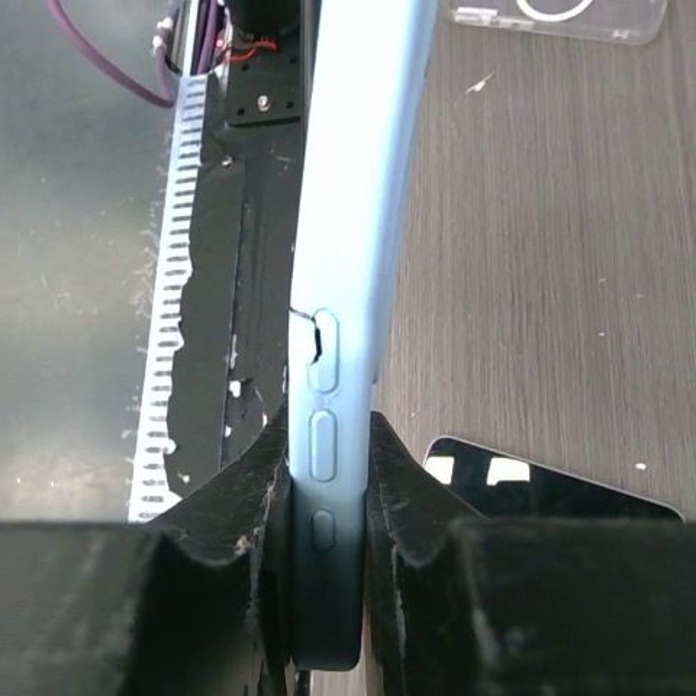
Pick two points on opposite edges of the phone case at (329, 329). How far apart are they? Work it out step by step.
True size ~ 1.4 cm
Edge pixels: (290, 325), (387, 337)
Size in the image = sqrt((387 - 290)**2 + (337 - 325)**2) = 98 px
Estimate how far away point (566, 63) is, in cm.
43.1
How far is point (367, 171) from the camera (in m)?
0.08
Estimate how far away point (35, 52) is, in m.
0.57
